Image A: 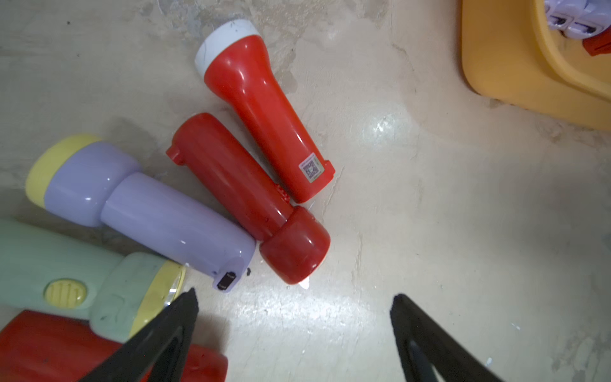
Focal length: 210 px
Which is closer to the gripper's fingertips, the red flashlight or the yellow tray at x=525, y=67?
The red flashlight.
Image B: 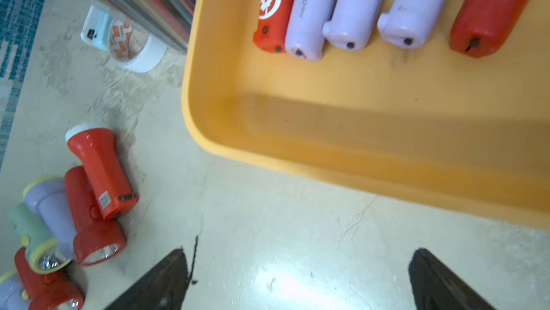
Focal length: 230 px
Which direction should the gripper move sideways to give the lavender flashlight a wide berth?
Left.
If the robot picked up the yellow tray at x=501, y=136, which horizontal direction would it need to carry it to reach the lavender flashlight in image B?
Left.
